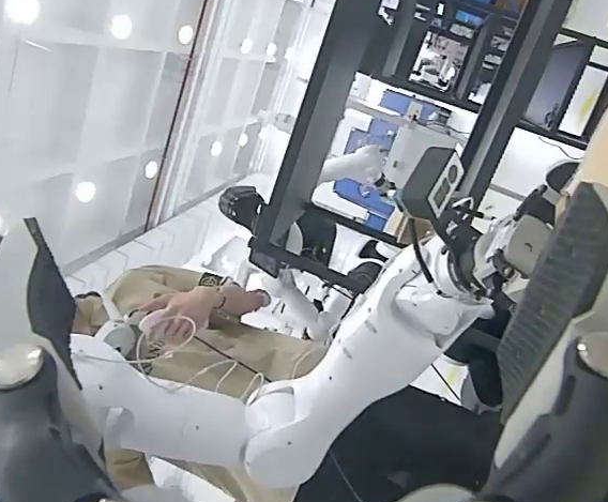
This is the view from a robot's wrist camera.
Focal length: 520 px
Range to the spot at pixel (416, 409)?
Estimated at 998 mm.
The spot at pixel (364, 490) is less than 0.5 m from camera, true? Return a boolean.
False
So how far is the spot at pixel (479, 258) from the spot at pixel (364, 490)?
Estimated: 630 mm.
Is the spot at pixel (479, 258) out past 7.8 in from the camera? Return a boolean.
True
